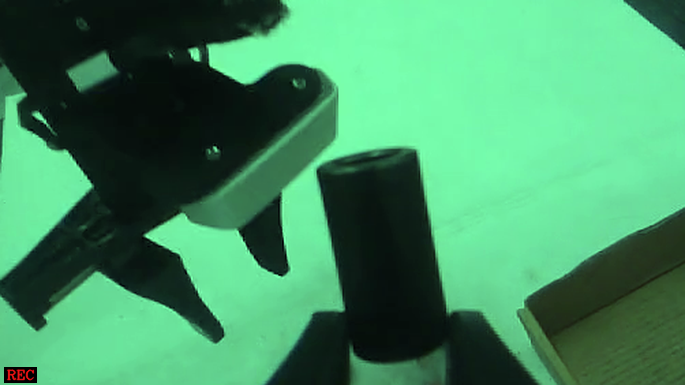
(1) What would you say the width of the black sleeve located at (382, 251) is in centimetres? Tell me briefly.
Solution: 1.7 centimeters or so.
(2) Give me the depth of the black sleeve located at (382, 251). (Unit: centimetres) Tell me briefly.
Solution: Maybe 11.1 centimeters.
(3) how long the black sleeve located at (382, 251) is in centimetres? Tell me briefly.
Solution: Roughly 3.6 centimeters.
